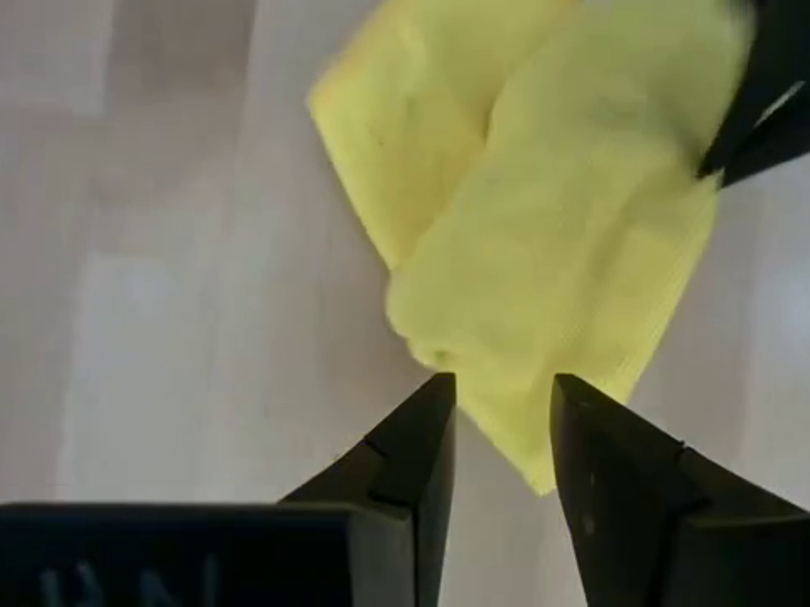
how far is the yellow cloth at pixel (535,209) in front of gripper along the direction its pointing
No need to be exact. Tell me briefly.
0.10 m ahead.
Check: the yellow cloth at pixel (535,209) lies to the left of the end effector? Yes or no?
no
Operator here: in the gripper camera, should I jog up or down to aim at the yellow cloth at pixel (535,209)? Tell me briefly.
Needs to go up.
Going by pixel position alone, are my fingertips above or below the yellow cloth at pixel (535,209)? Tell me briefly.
The fingertips appear below the yellow cloth at pixel (535,209) in the shot.
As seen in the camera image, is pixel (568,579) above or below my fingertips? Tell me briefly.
In the camera image, pixel (568,579) is below the fingertips.
